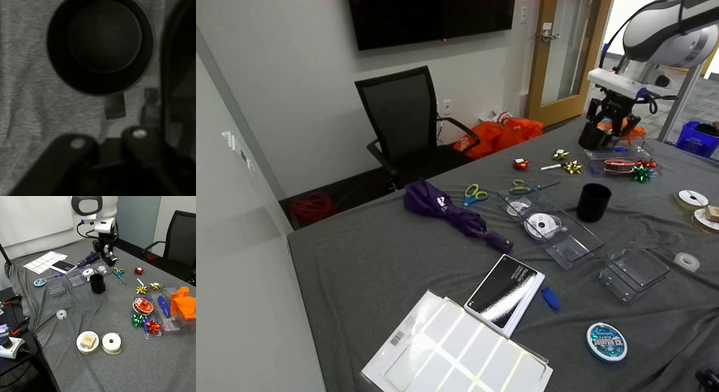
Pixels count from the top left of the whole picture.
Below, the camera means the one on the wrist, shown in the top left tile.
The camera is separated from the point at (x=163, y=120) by 12.8 centimetres.
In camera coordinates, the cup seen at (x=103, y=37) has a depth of 38.1 centimetres.
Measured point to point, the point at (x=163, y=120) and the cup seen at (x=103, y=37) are 26.2 centimetres apart.
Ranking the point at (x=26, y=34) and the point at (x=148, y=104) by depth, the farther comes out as the point at (x=26, y=34).
